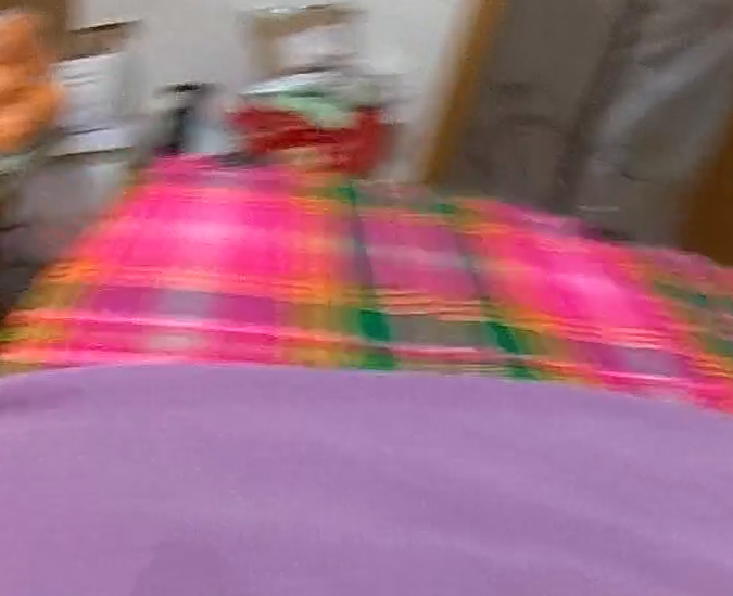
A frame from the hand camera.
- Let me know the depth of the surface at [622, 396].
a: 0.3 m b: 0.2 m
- a: 0.3 m
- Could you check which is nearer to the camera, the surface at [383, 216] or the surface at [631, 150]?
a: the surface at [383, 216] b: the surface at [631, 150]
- a: the surface at [383, 216]
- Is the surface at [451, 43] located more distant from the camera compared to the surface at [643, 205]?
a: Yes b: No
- b: No
